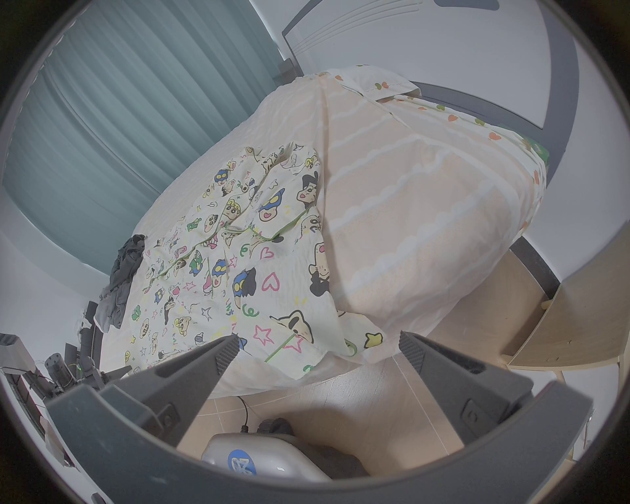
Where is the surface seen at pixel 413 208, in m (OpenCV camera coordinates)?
(0.117, -0.051, 0.181)

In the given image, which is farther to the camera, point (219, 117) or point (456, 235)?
point (219, 117)

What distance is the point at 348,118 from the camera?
0.967ft

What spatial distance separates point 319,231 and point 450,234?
0.15 meters

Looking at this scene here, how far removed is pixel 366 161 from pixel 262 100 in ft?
5.44

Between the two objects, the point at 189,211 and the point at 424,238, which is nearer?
the point at 424,238

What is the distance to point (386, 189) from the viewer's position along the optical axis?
207 mm

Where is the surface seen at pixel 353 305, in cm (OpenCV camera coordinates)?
(4.0, 5.6, 17.0)

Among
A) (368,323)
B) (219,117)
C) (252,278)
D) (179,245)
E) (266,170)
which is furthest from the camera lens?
(219,117)

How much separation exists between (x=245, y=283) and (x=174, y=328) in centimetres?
20.0

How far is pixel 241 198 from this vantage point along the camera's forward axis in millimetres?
332

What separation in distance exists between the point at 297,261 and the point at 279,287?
0.113ft

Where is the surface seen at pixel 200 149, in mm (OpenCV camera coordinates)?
(-1055, -950, 1247)

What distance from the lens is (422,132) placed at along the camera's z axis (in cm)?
24.1

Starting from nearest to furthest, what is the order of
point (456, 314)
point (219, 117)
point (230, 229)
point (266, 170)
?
point (230, 229)
point (266, 170)
point (456, 314)
point (219, 117)

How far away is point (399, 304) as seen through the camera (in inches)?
6.55

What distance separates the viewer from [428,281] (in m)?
0.16

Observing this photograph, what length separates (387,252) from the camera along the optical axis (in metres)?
0.18

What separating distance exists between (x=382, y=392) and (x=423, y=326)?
309 mm

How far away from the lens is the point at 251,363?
17.9 cm

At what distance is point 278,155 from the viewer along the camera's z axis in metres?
0.31

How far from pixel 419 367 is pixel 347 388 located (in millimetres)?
537

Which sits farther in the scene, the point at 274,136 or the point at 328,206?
the point at 274,136
